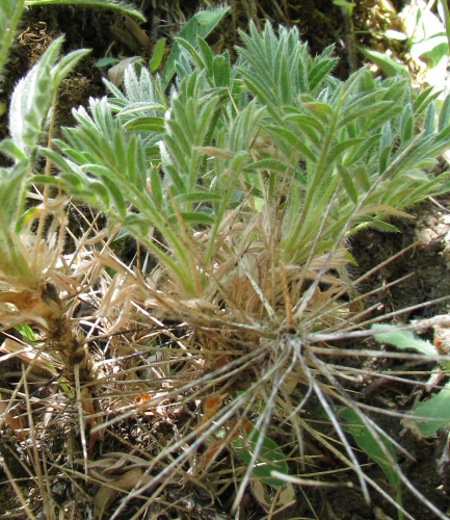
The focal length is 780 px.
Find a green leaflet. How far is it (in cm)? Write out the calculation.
Position in the image: (190, 36)
Edges: (162, 83), (217, 7)
Size in the image = √((217 - 162)² + (83 - 7)²) = 94 px
Physical size ≈ 4.0 cm
Distance from the camera = focal length × physical size / size in the image = 780 × 4.0 / 94 = 33.2 cm
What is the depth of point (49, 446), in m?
0.264
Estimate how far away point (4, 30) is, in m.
0.222
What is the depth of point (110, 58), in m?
0.333
